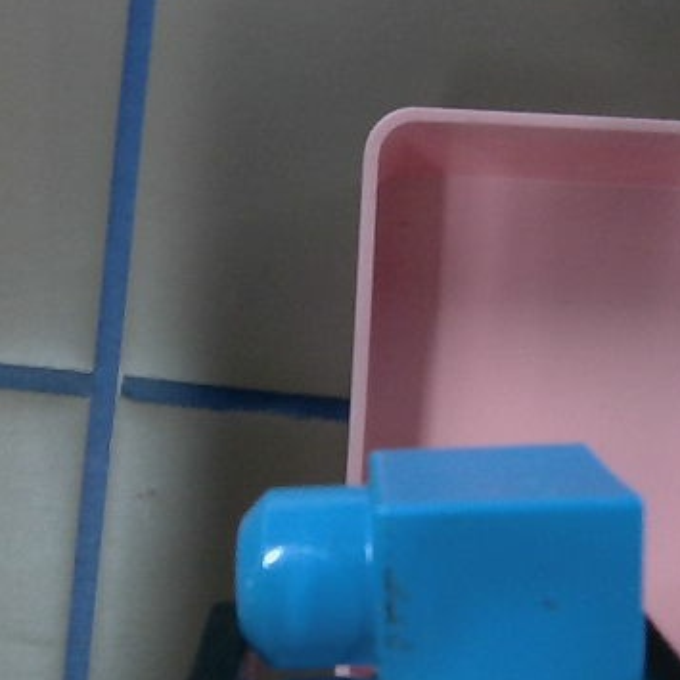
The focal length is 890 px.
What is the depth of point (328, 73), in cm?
33.7
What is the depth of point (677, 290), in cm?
35.3
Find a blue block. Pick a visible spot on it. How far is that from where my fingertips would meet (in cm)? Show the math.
Where the fingertips would meet: at (439, 637), depth ≈ 16.0 cm
Blue block: at (491, 606), depth ≈ 12.6 cm
Ahead = object depth - fingertip depth = 12.6 - 16.0 = -3.4 cm
Right of the fingertips ≈ 0.5 cm
Down from the fingertips ≈ -1.7 cm
Total distance = sqrt(ahead^2 + right^2 + down^2) = sqrt((-3.4)^2 + 0.5^2 + (-1.7)^2) = 3.8 cm
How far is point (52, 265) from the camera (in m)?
0.336
